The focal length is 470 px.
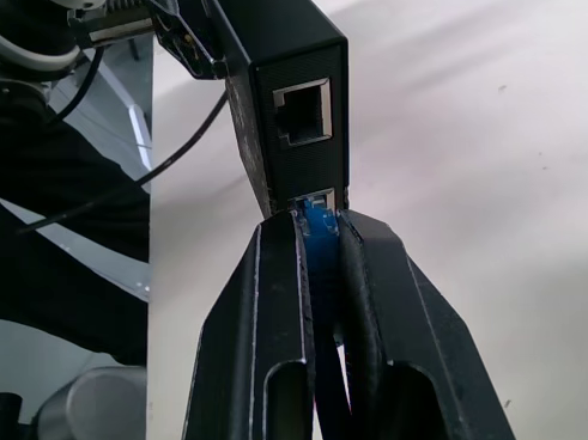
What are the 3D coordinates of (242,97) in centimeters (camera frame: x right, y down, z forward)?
(-1.1, -2.7, 10.3)

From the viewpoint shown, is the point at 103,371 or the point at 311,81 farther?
the point at 103,371

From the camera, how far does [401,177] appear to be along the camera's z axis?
0.271 meters

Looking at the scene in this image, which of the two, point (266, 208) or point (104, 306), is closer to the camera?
point (266, 208)

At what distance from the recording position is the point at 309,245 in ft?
0.288

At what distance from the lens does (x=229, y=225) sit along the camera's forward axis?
12.13 inches

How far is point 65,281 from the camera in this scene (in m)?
0.838

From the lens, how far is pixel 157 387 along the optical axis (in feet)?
0.834

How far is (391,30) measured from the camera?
1.220ft

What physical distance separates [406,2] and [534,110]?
0.596 ft

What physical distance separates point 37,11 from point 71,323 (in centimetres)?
74.5

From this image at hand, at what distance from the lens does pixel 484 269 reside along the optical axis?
21.6 cm

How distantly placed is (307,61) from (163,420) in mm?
212

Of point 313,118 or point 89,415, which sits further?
point 89,415

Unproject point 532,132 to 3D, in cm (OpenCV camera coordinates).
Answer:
(12.7, -4.7, 25.3)

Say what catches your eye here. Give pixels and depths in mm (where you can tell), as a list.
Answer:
- blue Ethernet cable [321,227]
- box [288,44]: 91 mm

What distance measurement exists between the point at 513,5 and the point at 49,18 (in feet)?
0.989

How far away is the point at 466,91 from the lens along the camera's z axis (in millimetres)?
292
